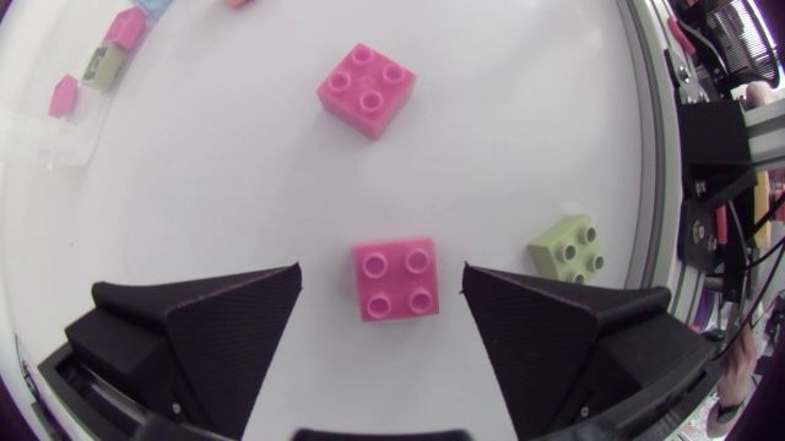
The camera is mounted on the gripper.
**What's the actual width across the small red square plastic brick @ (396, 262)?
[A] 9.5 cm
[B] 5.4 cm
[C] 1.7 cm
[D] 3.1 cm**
D

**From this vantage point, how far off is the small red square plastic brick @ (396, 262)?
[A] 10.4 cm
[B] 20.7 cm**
A

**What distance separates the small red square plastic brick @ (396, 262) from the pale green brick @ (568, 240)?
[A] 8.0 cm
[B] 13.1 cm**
A

